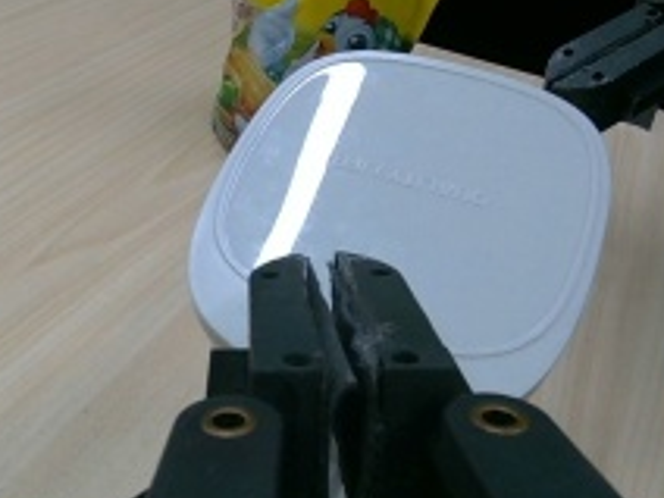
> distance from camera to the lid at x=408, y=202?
0.153 m
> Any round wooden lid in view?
no
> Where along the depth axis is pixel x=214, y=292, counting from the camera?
0.131 m
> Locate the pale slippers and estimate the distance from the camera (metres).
No pale slippers in view, so I can't say.
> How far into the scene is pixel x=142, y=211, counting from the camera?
0.322 m
